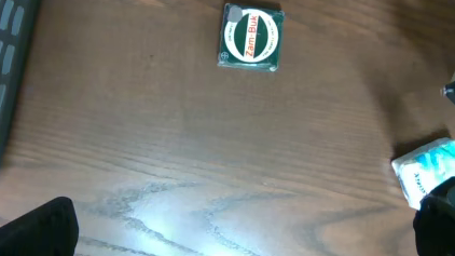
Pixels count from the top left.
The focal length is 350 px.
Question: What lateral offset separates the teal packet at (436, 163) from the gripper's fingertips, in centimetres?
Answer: Estimate: 20.1 centimetres to the right.

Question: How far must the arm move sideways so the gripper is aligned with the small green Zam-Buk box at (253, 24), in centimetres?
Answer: Looks like 1.1 centimetres to the right.

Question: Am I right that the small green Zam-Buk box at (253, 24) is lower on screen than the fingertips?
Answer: No.

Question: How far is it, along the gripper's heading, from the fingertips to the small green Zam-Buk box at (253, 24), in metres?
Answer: It's 0.288 metres.

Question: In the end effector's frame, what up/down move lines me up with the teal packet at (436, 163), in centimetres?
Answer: Shift 15.1 centimetres down.

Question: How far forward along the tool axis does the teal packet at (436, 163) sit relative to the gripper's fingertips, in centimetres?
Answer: Still 22.4 centimetres.

